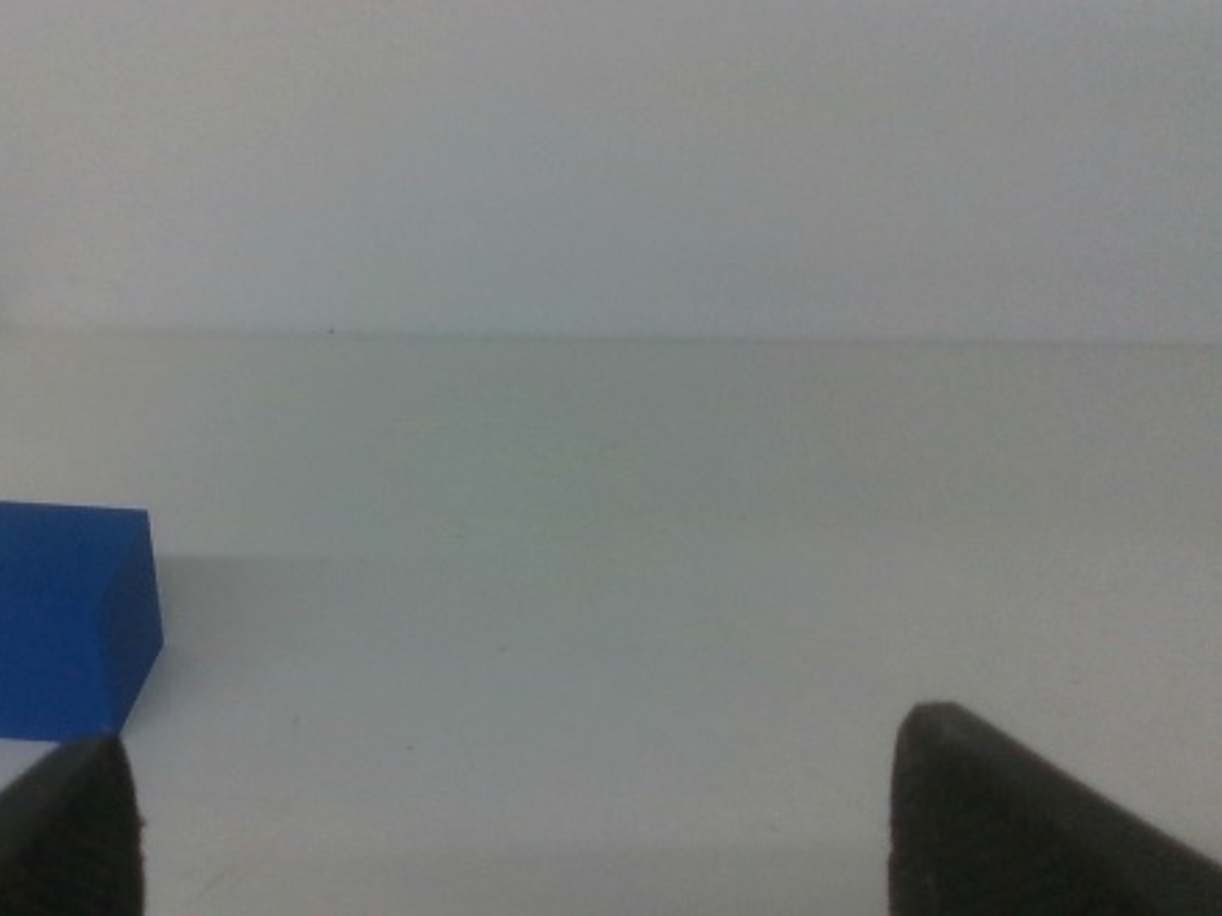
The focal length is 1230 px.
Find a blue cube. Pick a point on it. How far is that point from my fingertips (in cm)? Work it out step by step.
Where the fingertips would meet: at (539, 795), depth ~ 11.9 cm
Blue cube: at (36, 622), depth ~ 34.4 cm
Forward = object depth - fingertip depth = 34.4 - 11.9 = 22.5 cm
Right of the fingertips ~ -13.2 cm
Down from the fingertips ~ 0.6 cm
Total distance = sqrt(forward**2 + right**2 + down**2) = sqrt(22.5**2 + (-13.2)**2 + 0.6**2) = 26.1 cm
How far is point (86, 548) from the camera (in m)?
0.36
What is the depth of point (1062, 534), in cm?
47.7
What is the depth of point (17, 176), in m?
0.60
